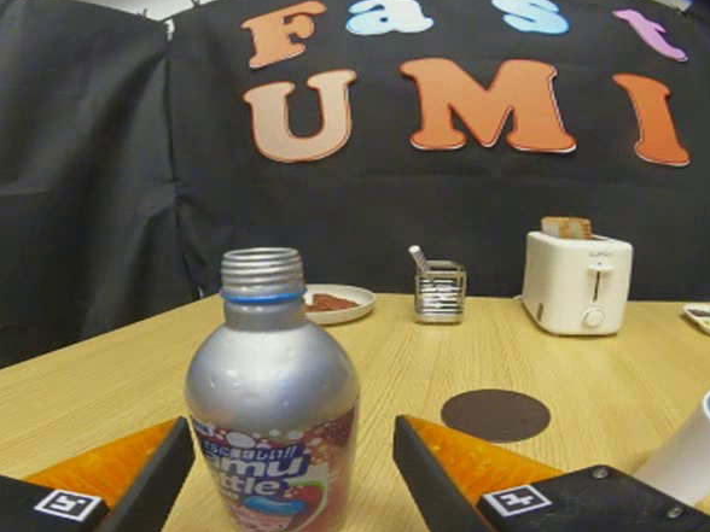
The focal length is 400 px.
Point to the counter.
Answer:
(76, 407)

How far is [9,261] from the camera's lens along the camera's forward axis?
722mm

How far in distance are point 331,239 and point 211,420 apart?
2.922 feet

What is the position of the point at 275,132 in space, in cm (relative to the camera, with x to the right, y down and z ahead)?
(-20.0, -42.2, 100.8)

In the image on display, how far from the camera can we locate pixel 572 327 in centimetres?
50.0

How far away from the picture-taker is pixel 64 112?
807mm

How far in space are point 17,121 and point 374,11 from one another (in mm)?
1009

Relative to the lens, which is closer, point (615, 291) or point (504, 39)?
point (615, 291)

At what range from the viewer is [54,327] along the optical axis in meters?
0.843

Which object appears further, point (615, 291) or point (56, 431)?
point (615, 291)

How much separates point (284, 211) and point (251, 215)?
4.19 inches

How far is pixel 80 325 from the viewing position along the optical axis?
0.912 meters

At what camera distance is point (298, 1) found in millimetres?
902

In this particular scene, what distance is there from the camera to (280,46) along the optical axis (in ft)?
3.119

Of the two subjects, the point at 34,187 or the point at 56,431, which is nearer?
the point at 56,431

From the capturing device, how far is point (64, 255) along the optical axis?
86.3cm

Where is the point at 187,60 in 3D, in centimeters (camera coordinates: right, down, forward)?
(-49.9, -78.5, 104.3)

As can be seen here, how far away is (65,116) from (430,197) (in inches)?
39.82
